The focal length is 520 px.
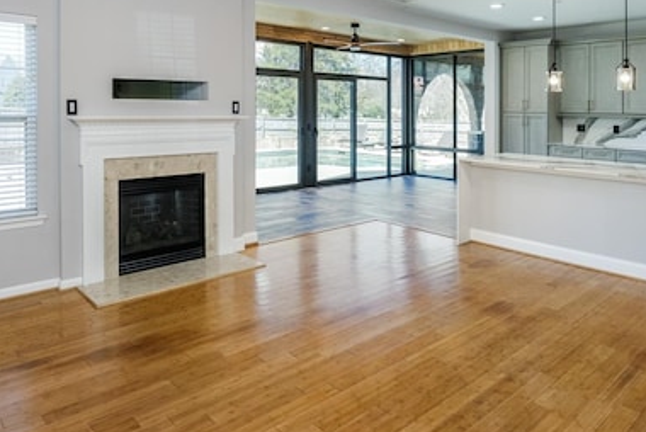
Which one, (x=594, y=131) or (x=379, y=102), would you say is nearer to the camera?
(x=594, y=131)

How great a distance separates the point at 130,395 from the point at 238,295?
4.80 feet

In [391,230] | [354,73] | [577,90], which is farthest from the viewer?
[354,73]

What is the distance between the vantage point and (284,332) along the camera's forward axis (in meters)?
3.40

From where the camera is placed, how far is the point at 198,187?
15.9 ft

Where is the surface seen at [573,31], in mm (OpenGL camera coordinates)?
(3959, 2943, -8234)

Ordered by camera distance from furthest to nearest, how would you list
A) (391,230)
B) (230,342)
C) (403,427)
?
(391,230) → (230,342) → (403,427)

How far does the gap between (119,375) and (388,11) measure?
535 cm

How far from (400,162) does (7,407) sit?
9.44 metres

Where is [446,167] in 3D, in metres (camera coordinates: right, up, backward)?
(2.47, 1.01, -10.63)

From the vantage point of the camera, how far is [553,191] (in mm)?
5034

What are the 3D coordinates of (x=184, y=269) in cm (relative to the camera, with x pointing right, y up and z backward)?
(-122, -46, -459)

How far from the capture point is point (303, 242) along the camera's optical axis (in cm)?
563

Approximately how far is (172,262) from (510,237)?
10.9 feet

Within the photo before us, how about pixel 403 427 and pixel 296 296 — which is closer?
pixel 403 427

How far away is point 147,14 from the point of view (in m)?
4.23

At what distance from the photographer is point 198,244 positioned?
4936mm

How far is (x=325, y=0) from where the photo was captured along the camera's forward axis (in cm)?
564

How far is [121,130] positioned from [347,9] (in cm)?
309

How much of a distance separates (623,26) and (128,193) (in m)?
7.44

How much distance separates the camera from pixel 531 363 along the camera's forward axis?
3.07m

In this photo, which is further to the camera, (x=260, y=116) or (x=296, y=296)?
(x=260, y=116)

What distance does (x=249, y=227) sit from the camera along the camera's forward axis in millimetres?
5426
